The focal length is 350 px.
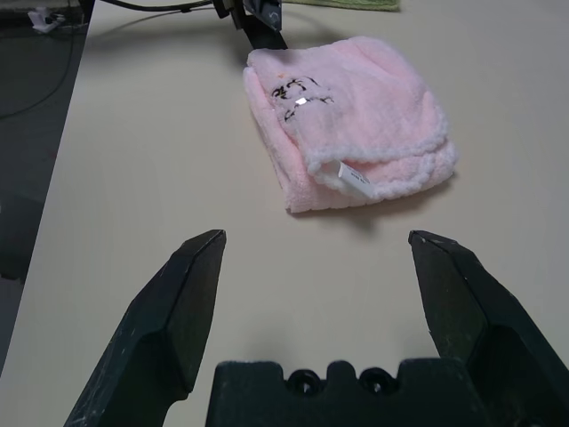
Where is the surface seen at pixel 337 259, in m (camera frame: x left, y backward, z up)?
(-0.033, -0.202, -0.026)

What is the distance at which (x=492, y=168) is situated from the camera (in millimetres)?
259

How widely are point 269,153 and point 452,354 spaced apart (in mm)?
188

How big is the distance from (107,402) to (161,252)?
14.3 centimetres

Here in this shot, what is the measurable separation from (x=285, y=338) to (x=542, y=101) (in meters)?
0.327

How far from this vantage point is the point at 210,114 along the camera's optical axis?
0.934ft

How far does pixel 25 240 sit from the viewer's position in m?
0.407

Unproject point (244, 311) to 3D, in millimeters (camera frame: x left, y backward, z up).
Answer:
(18, -179, -50)

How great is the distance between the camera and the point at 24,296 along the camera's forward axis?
17.6 cm

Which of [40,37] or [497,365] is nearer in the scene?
[497,365]

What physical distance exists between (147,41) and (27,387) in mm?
330

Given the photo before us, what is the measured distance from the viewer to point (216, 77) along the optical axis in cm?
32.1

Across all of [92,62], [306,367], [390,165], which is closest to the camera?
[306,367]

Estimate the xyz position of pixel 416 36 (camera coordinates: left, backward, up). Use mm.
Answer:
(-158, -400, 205)

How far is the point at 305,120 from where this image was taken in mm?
217

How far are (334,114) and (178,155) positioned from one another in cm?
11.3

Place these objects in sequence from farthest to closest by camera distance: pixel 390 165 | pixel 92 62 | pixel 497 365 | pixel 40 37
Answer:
pixel 40 37, pixel 92 62, pixel 390 165, pixel 497 365

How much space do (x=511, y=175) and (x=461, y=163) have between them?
36mm

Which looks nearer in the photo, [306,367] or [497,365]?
[497,365]

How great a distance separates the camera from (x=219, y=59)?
34.3cm

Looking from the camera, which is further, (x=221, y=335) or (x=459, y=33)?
(x=459, y=33)

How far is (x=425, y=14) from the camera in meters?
0.440

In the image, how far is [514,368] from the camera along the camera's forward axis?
7.3 centimetres
